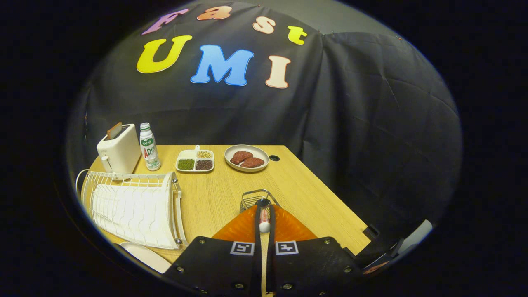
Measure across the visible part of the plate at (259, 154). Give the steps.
Real size ≈ 19.4 cm
Edges: (225, 158), (269, 158)
Size in the image = 269 - 225 = 44 px
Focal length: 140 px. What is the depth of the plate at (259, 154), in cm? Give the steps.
Depth = focal length × real size / size in the image = 140 × 19.4 / 44 = 61.7 cm
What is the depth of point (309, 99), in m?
0.93
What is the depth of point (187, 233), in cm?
22.0
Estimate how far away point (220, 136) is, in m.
0.80
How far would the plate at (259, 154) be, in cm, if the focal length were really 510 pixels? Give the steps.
Depth = focal length × real size / size in the image = 510 × 19.4 / 44 = 224.9 cm
